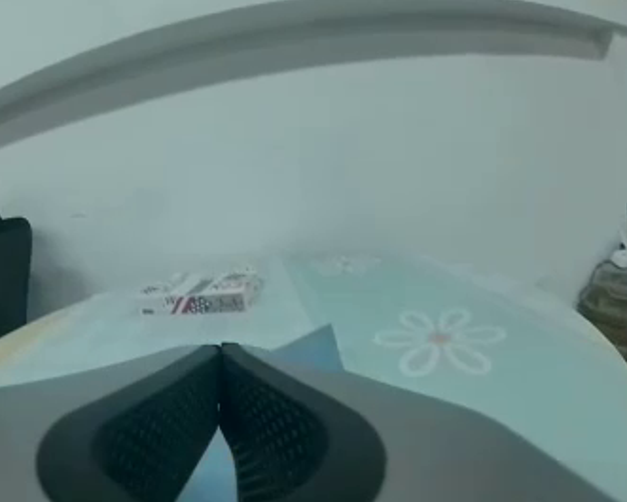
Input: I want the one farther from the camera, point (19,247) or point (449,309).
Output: point (19,247)
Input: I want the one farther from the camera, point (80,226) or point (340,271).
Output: point (80,226)
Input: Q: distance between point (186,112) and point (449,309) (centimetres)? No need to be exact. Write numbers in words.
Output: eighty-six centimetres
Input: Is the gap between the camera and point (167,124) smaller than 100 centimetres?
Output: yes
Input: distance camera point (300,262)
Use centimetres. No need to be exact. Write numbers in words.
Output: seventy-nine centimetres
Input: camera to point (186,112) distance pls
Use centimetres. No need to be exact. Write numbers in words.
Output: seventy-seven centimetres
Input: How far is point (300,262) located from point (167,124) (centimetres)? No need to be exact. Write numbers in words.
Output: sixty centimetres
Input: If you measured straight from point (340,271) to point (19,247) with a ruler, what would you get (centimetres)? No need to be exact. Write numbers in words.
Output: ninety-three centimetres
